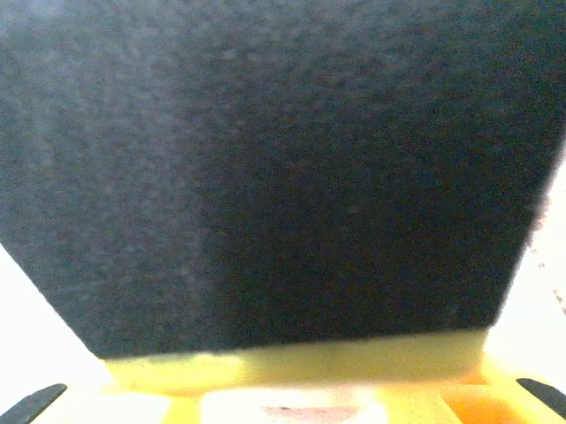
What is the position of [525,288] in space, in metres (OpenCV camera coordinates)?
(0.325, 0.104, 0.462)

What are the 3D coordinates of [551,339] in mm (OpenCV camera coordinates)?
(335, 161, 430)

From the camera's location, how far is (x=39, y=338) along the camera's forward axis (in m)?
0.217

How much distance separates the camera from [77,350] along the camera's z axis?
8.75 inches

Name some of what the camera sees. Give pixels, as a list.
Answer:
- pale pink case (292, 411)

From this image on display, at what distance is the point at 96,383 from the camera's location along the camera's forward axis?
0.064 meters

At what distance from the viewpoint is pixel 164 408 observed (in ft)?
0.185

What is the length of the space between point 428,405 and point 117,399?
2.08 inches

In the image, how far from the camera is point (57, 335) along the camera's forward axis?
22.1 cm

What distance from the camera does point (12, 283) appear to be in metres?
0.224

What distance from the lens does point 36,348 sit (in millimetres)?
214

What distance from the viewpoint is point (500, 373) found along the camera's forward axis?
65 millimetres
